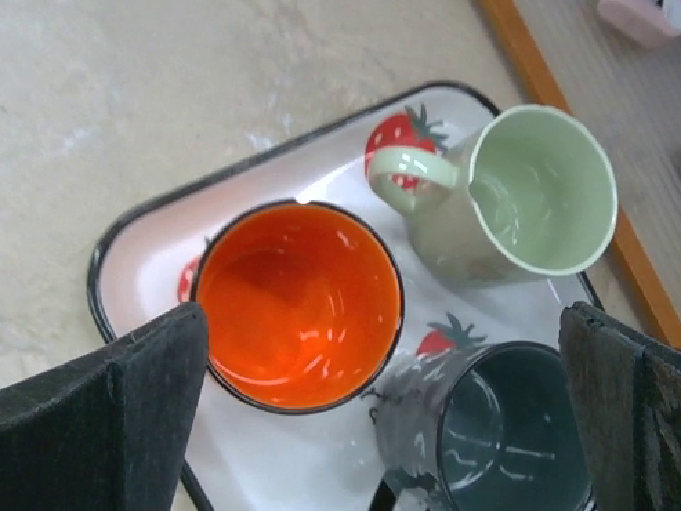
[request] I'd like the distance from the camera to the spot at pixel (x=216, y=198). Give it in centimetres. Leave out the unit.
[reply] 32.4
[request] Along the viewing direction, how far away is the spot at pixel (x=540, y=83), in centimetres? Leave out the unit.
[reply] 38.2
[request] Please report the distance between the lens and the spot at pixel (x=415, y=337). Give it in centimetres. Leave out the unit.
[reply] 35.0
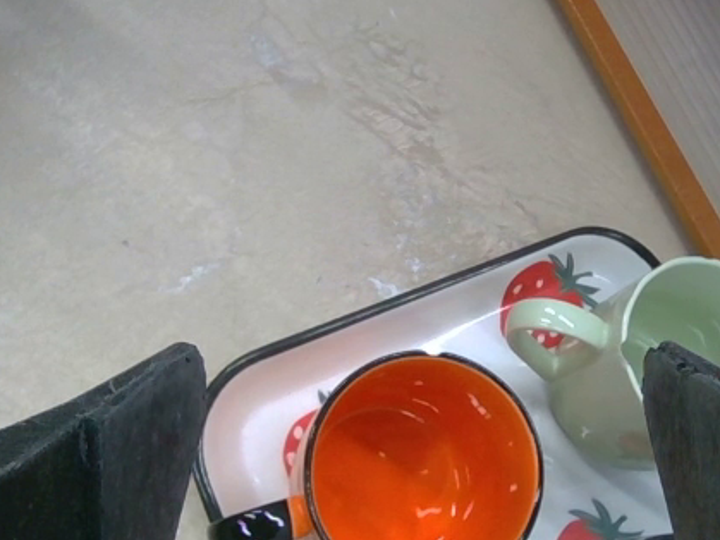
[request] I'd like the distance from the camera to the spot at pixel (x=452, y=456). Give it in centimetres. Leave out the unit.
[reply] 32.6
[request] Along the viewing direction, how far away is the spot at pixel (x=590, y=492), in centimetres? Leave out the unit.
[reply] 36.2
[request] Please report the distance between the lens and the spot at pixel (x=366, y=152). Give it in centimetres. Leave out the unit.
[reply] 40.7
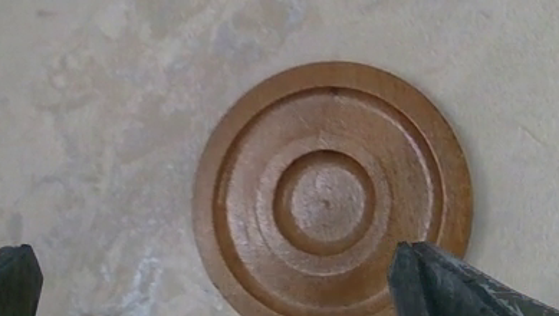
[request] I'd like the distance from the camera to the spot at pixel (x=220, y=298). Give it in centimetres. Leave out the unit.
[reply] 25.6
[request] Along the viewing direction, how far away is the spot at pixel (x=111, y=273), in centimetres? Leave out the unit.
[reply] 27.5
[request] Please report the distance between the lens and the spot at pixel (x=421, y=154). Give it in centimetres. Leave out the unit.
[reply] 23.0
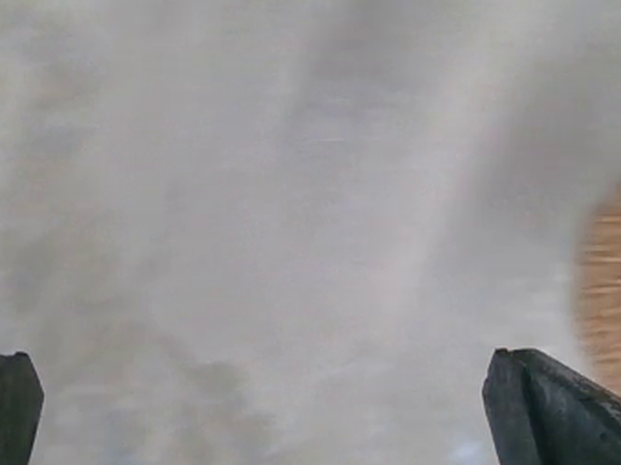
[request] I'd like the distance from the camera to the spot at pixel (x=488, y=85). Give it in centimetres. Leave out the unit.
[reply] 19.7
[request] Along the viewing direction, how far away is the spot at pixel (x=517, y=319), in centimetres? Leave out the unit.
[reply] 21.0
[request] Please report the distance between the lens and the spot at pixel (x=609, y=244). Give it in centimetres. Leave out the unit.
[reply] 19.0
